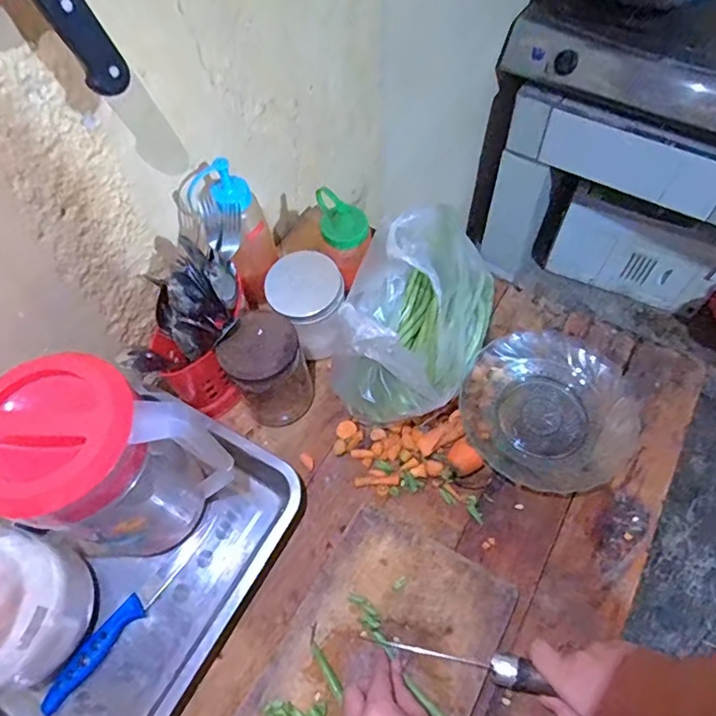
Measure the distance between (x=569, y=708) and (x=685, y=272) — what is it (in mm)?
1369

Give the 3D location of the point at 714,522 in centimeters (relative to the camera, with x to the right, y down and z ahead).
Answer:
(85.0, 39.2, 124.6)

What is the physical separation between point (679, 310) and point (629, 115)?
680 mm

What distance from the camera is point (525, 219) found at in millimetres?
1490

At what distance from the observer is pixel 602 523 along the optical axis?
21.55 inches

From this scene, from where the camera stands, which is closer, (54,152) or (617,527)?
(54,152)

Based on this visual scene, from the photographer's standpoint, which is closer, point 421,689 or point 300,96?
point 421,689

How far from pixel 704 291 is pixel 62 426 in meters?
1.62

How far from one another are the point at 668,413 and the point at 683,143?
2.501ft

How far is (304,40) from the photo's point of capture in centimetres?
64.2

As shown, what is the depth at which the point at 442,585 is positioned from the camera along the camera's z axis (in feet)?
1.70

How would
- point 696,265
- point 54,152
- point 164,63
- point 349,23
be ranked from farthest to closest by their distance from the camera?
1. point 696,265
2. point 349,23
3. point 164,63
4. point 54,152

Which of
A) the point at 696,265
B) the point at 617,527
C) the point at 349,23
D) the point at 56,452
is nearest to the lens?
the point at 56,452

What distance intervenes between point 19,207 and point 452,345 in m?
0.44

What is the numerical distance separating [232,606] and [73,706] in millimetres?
171

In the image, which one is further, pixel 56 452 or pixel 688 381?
pixel 688 381

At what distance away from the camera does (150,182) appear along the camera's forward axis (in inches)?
21.24

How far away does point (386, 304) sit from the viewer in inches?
25.18

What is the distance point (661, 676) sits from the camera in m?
0.38

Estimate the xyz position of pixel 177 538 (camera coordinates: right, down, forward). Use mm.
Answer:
(-193, 193, 566)

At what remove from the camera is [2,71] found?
0.38 m

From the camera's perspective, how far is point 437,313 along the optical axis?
0.62m

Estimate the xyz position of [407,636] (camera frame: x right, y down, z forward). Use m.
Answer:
(0.047, 0.263, 0.498)
